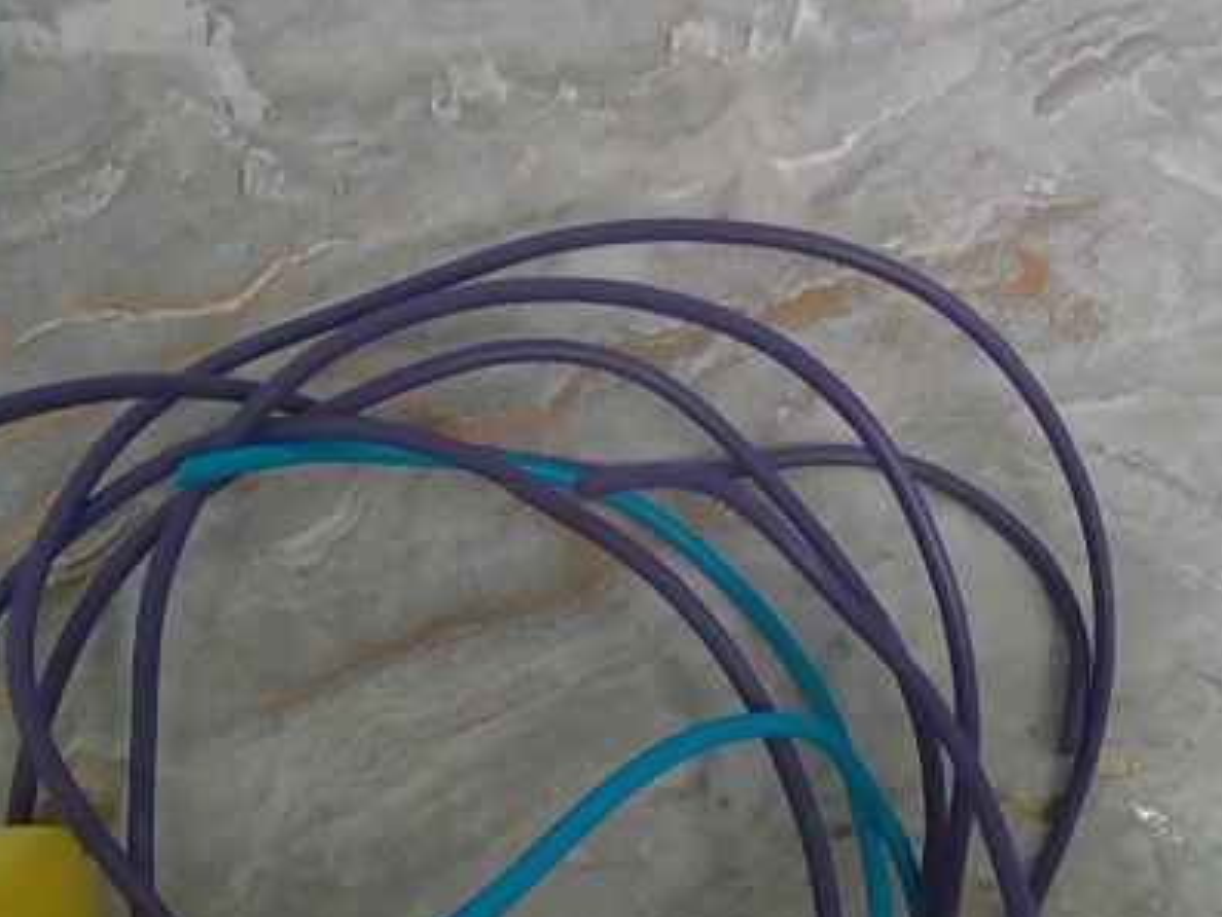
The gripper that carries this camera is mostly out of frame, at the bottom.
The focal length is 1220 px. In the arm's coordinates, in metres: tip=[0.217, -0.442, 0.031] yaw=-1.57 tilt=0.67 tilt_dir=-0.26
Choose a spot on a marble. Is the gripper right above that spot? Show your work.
Marble: at (109, 32)
Going straight down, the gripper lands at: (659, 875)
Gap right in the picture ~ -0.050 m
Gap up in the picture ~ 0.073 m
Picture right, in the arm's axes = (cos(yaw), sin(yaw)) = (cos(-1.57), sin(-1.57)) = (0.001, -1.000)
Picture up, in the arm's axes = (-sin(yaw), cos(yaw)) = (1.000, 0.001)
Move = gap right * picture right + gap up * picture up = -0.050 * (0.001, -1.000) + 0.073 * (1.000, 0.001) = (0.073, 0.050) m
New position = tip + move = (0.217, -0.442) + (0.073, 0.050) = (0.290, -0.392) m
Distance to move = sqrt(0.073**2 + 0.050**2) = 0.088 m
Lined up (within 0.02 m)? 0.088 >= 0.02, so no
